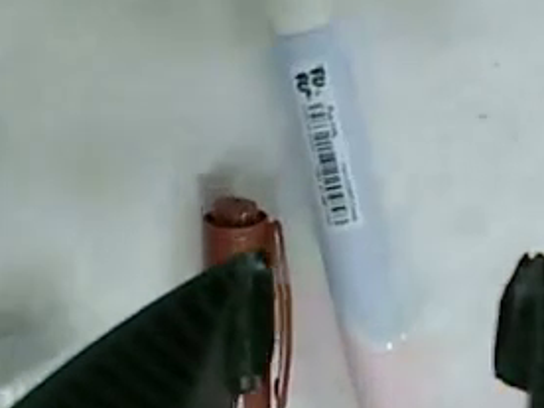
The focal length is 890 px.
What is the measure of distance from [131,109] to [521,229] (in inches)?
3.67

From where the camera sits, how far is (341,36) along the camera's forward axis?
0.600 ft

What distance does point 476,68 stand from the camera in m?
0.191

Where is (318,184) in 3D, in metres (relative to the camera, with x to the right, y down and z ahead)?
(0.010, -0.004, 0.189)

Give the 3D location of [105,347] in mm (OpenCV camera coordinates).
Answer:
(-20, 17, 111)

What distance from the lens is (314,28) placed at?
18.0 centimetres

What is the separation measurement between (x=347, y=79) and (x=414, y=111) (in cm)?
1.8

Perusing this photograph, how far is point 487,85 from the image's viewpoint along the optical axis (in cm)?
19.3

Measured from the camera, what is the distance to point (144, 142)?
18.3 cm

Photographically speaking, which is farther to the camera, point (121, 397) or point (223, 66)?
point (223, 66)

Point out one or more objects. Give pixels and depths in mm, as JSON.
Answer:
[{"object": "pale blue label", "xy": [338, 182], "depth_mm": 188}, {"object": "brown-capped black pen", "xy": [235, 227], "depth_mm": 183}]

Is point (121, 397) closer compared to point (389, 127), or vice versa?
point (121, 397)

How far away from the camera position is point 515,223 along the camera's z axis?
0.204m

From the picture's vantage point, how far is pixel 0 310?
186 mm

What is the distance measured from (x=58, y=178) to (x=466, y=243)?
0.091m

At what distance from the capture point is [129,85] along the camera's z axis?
7.02 inches

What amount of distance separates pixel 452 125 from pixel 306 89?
35 millimetres
